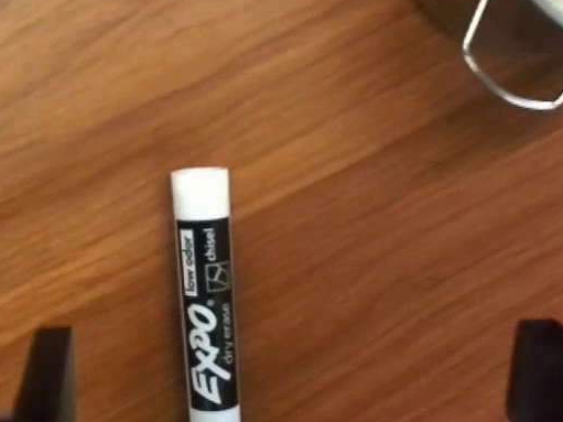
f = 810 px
Measured from the camera, the marker at (205, 323) is 0.256 m away.
The point at (447, 148) sits 0.280 m from the camera.
The point at (262, 82) appears at a camera distance of 0.264 m.
From the viewpoint of this photo, the point at (347, 185) is 0.274 m away.
A straight line from the marker at (205, 323) to the point at (447, 148) would be 0.099 m long.
